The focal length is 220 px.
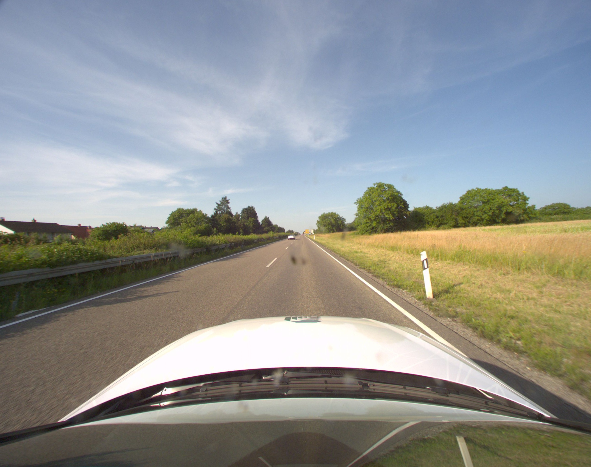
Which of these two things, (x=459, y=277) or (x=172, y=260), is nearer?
(x=459, y=277)

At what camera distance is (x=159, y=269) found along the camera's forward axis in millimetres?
9595

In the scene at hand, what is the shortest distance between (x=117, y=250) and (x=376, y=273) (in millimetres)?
11352

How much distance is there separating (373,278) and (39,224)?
7300 cm

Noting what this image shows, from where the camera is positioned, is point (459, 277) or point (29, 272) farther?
point (459, 277)

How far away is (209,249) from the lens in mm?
15257

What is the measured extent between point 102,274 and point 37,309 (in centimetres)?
245

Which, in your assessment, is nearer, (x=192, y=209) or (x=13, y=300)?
(x=13, y=300)

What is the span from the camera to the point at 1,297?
4.58m

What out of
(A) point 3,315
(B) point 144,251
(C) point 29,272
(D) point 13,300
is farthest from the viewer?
(B) point 144,251

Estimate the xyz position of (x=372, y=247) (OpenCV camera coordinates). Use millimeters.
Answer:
(6915, 1455, 20905)

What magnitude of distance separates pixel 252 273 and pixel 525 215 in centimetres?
7394

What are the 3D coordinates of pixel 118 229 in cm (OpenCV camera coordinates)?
(-2490, -40, 3048)

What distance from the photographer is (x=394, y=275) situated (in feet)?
26.4

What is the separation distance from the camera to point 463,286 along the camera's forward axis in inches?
244

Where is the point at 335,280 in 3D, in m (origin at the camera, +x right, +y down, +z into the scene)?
(1.18, 1.54, 7.19)

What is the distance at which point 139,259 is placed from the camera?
29.4 feet

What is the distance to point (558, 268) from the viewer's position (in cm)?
622

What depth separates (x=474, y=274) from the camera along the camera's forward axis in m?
7.55

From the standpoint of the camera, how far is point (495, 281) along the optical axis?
671 cm

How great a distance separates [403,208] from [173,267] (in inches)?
1893

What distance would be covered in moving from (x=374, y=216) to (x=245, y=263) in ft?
132

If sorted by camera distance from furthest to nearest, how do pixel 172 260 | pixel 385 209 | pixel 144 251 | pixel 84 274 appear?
pixel 385 209 > pixel 172 260 > pixel 144 251 > pixel 84 274
